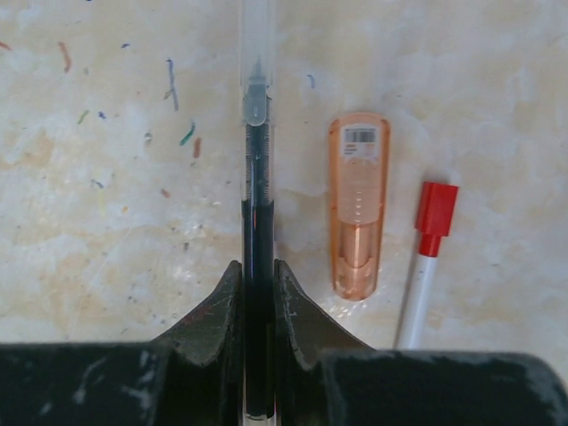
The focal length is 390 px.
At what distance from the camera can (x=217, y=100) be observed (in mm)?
184

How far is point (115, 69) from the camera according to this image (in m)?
0.18

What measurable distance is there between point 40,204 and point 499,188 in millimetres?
227

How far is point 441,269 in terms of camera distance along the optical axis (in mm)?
190

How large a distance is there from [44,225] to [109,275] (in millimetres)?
43

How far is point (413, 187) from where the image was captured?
18.6 centimetres

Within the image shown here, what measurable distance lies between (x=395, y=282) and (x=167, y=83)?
14.7cm

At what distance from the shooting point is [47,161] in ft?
0.63

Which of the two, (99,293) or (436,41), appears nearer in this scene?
(436,41)

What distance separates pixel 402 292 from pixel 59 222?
0.582 feet

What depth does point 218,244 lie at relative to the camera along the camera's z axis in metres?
0.19

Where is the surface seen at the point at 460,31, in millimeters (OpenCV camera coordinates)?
(80, -82, 177)

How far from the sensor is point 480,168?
184 millimetres

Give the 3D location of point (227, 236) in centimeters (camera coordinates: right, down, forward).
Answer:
(-2.8, 1.2, 19.2)

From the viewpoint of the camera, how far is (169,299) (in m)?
0.20

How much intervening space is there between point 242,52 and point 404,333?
0.511 feet

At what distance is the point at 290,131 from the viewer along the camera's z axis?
185 millimetres

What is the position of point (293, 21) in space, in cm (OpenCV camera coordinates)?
(0.4, -8.9, 17.9)

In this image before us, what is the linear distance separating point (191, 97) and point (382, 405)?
0.579ft
